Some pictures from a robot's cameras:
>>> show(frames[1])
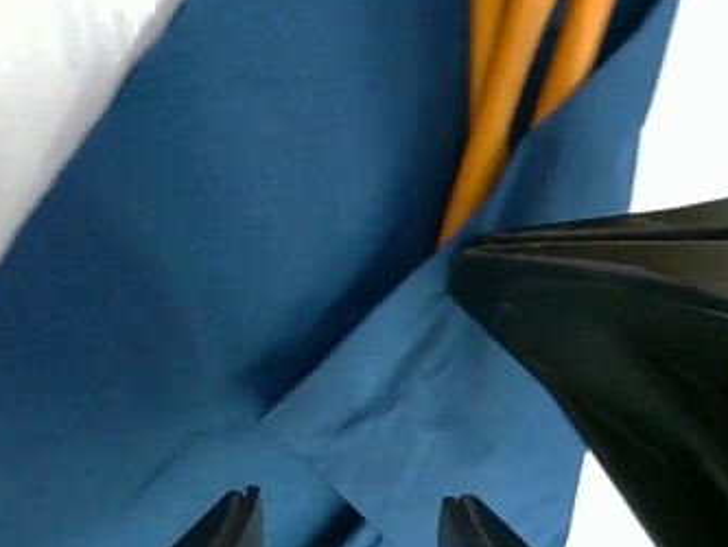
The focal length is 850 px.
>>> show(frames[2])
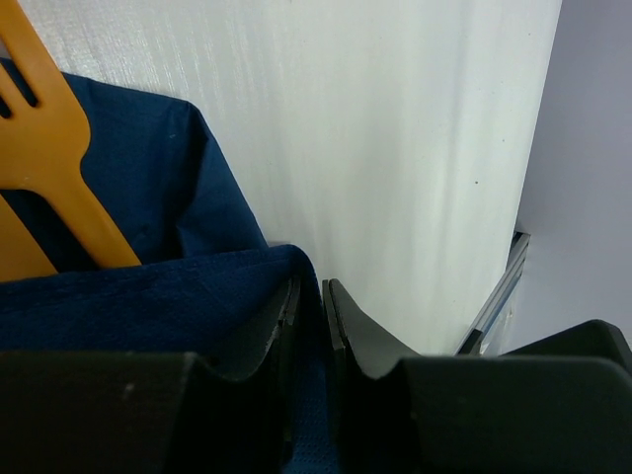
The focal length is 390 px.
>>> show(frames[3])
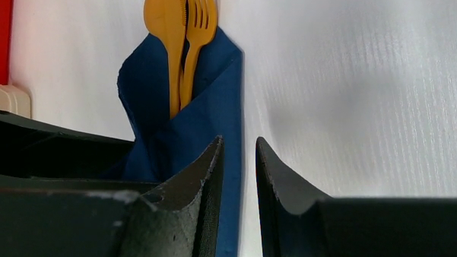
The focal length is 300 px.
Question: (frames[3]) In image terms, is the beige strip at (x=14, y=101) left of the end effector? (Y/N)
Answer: Y.

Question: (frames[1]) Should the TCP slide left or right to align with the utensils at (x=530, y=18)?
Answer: Right.

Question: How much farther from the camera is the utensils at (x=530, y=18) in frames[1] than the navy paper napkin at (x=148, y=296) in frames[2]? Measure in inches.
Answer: 2.1 in.

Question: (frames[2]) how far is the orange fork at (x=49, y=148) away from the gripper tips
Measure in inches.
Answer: ~3.8 in.

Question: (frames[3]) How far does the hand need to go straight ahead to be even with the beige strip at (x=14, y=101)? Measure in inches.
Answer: ~5.1 in.

